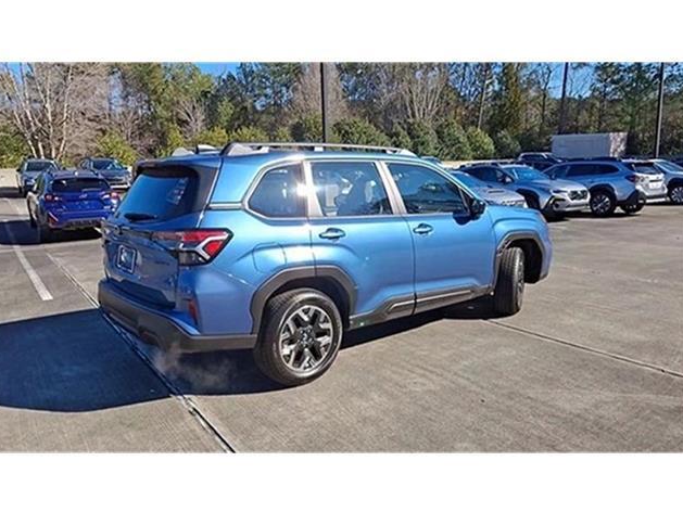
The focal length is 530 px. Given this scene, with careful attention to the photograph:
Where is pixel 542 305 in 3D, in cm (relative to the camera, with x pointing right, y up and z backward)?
(218, -54, -573)

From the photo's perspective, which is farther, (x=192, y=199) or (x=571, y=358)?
(x=571, y=358)

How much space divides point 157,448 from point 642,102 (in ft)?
138

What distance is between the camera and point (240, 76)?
133 feet

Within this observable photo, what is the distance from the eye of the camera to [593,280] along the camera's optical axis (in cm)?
688

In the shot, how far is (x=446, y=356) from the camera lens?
4.32 m

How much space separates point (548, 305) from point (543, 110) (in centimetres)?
4254

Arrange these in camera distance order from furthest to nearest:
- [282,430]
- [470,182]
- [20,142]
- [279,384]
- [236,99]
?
[236,99]
[20,142]
[470,182]
[279,384]
[282,430]

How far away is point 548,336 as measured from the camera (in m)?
4.73

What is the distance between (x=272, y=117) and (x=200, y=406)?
38.5 metres

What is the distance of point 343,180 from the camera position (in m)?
4.08

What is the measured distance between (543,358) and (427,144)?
1255 inches

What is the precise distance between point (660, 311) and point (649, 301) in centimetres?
44

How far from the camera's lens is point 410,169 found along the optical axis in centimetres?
457

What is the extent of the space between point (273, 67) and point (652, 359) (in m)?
39.1

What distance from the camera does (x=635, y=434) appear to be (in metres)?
3.10

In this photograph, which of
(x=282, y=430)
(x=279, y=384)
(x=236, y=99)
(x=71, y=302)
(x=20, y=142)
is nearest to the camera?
(x=282, y=430)

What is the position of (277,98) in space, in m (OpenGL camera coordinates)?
(-4.90, 12.07, -40.32)

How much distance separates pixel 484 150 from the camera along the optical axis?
123 feet

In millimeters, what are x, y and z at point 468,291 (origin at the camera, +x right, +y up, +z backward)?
(1157, -321, -4808)

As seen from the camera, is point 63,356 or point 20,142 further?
point 20,142

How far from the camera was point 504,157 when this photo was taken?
128ft
